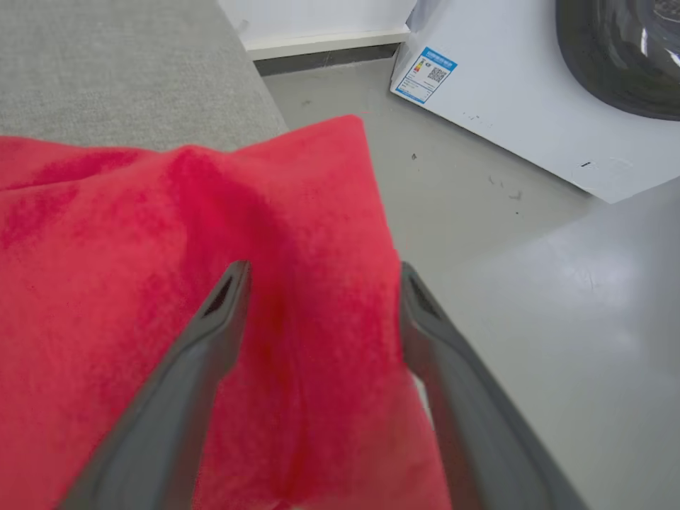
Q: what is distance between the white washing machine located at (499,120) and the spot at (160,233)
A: 84.8 cm
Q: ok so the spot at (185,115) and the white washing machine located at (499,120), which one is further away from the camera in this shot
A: the white washing machine located at (499,120)
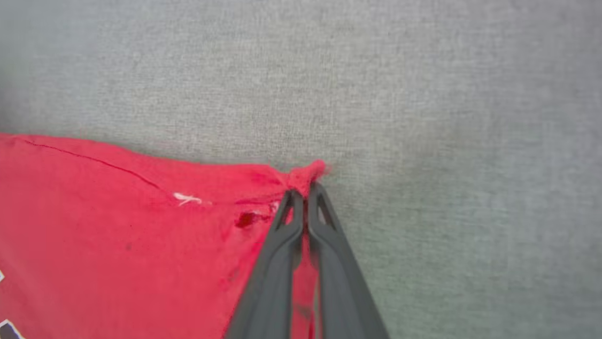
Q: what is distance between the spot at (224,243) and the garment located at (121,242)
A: 7.1 cm
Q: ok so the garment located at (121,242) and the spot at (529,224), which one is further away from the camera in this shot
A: the garment located at (121,242)
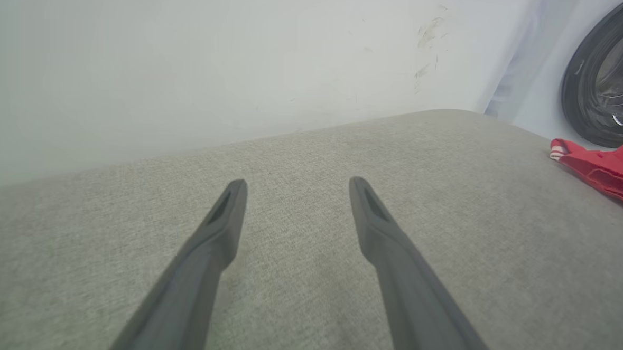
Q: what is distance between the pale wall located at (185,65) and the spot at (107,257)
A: 30.0 cm
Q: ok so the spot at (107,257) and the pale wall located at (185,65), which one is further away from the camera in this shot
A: the pale wall located at (185,65)
